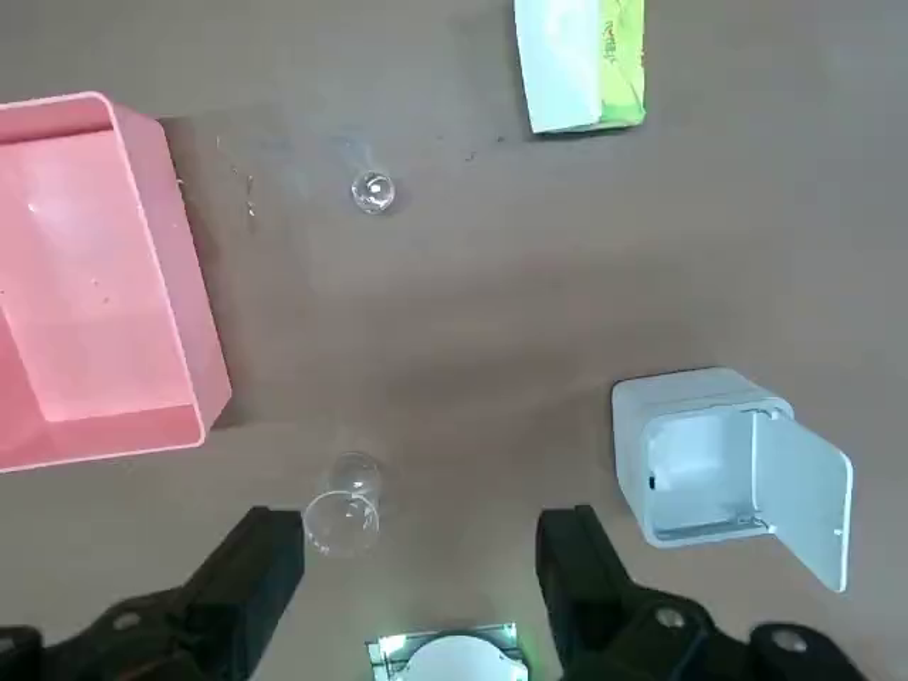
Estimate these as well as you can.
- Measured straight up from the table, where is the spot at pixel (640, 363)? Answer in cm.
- 0.0 centimetres
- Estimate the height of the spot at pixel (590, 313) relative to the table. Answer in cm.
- 0.0 centimetres
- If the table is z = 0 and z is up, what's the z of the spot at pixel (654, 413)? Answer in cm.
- 10.8 centimetres
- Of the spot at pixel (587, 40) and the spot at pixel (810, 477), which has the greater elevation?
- the spot at pixel (810, 477)
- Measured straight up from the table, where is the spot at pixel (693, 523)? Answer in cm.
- 9.2 centimetres
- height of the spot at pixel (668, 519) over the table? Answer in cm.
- 8.3 centimetres
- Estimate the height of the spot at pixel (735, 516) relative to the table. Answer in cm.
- 9.7 centimetres
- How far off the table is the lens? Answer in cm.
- 58.9 centimetres
